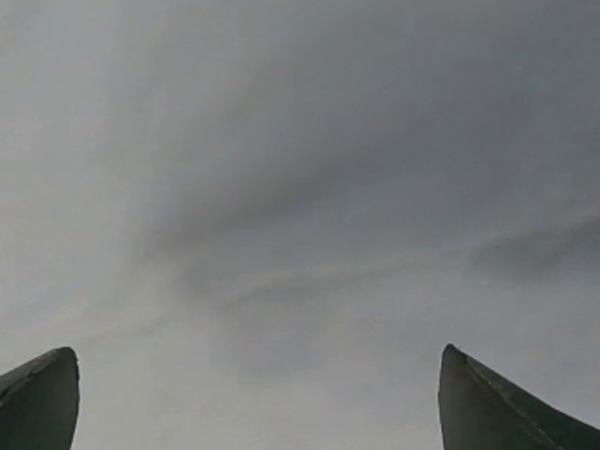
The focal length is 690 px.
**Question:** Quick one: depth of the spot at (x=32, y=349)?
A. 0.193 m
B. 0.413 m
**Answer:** A

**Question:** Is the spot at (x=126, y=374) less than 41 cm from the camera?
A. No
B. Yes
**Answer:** B

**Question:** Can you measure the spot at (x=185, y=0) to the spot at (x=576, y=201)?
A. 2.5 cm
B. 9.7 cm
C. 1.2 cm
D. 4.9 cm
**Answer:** B

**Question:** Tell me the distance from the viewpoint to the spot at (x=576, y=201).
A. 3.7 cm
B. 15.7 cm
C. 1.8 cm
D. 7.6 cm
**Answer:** B

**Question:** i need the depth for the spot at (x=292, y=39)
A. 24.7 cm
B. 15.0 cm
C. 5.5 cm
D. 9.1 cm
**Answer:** B

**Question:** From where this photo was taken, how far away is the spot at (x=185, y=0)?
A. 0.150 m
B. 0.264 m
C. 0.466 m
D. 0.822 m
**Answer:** A

